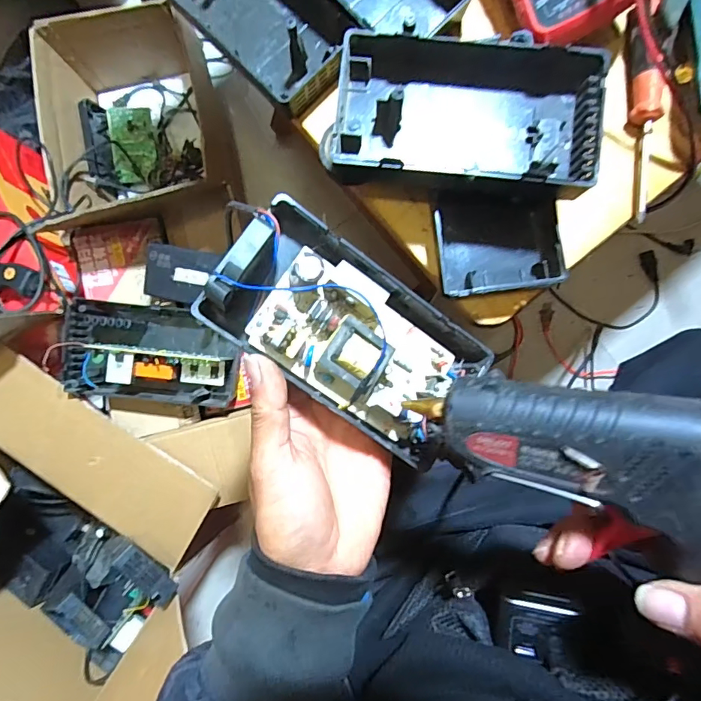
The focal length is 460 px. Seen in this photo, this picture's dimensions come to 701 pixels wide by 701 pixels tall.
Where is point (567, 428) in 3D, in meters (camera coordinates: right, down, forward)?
(0.093, 0.033, 0.196)

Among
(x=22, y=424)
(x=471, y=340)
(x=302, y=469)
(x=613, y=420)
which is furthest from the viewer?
(x=22, y=424)

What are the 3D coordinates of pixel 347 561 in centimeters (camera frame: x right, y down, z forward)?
(-0.2, 12.3, 26.7)

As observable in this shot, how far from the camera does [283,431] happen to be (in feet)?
0.83

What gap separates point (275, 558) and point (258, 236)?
17.2cm

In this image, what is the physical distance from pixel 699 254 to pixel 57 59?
3.965 feet

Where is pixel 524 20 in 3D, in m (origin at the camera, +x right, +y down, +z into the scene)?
(0.123, -0.233, 0.322)

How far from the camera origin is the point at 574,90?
0.31 m

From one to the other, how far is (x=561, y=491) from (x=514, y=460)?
0.03 meters

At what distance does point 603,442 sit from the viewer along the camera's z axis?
0.19m

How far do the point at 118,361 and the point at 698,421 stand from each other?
567 millimetres

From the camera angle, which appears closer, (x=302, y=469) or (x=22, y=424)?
(x=302, y=469)

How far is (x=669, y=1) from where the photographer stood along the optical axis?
306mm

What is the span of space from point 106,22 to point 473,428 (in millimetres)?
978

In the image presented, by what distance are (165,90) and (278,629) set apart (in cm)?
100.6

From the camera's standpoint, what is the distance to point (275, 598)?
249 mm

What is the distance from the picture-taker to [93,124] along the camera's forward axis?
87.3cm

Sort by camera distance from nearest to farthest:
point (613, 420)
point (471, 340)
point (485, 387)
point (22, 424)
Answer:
point (613, 420) < point (485, 387) < point (471, 340) < point (22, 424)

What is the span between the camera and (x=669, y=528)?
197mm

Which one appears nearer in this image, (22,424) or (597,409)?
(597,409)

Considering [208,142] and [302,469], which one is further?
[208,142]

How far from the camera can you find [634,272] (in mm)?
873

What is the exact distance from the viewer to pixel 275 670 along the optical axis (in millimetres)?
243
